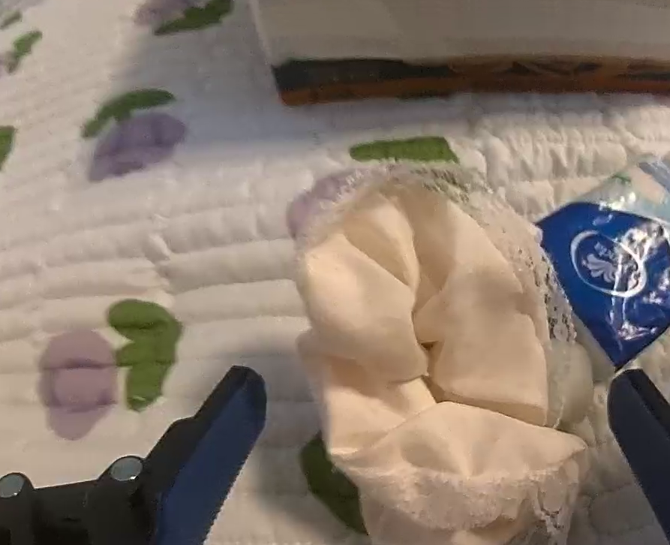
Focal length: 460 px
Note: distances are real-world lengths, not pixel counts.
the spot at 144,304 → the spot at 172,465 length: 4 inches
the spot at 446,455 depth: 3 inches
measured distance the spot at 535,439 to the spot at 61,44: 13 inches
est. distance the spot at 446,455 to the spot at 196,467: 2 inches
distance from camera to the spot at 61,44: 10 inches
